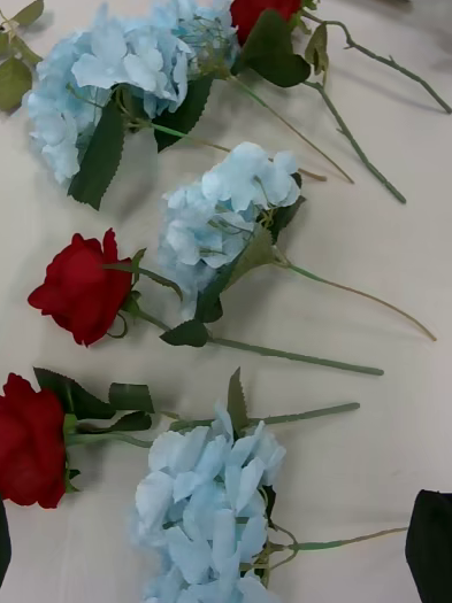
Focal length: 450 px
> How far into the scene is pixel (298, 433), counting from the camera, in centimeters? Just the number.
38.8
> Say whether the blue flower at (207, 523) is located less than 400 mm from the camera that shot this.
yes
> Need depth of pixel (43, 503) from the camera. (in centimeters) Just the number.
31.1
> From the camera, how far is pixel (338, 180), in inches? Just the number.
19.9
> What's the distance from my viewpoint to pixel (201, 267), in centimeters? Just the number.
36.4
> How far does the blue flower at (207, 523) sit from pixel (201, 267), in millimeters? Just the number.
188
